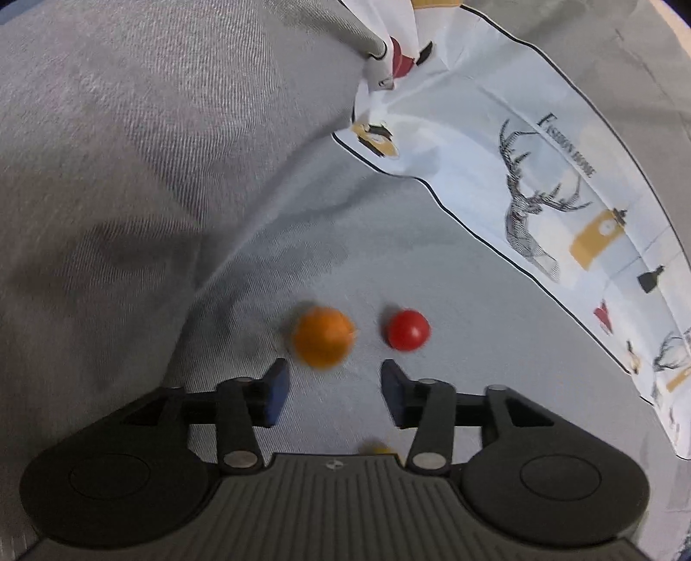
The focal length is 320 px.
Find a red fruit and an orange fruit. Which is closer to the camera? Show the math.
Red fruit: at (409, 330), depth: about 22.9 cm
Orange fruit: at (324, 334), depth: about 19.0 cm
Compare the depths: 19.0 < 22.9
Closer: orange fruit
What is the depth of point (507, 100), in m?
0.320
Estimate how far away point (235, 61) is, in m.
0.092
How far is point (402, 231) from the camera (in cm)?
28.8
